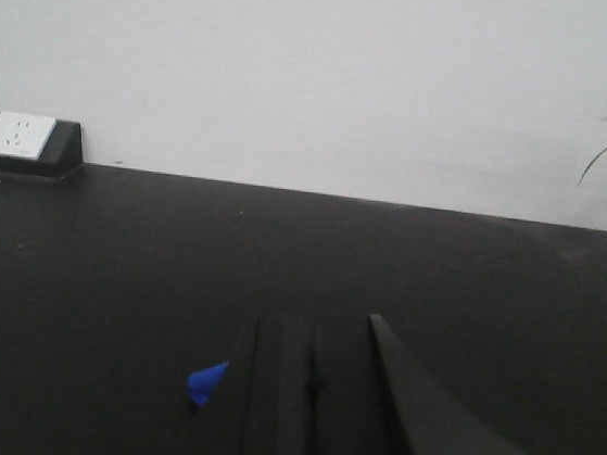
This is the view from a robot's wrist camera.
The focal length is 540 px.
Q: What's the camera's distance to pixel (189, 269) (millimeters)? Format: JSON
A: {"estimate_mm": 608}
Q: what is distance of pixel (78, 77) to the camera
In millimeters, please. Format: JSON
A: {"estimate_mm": 837}
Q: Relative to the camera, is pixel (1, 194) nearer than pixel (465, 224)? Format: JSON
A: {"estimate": true}
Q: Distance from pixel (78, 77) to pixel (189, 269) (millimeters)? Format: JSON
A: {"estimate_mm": 423}
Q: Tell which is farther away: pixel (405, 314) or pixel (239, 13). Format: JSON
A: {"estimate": "pixel (239, 13)"}
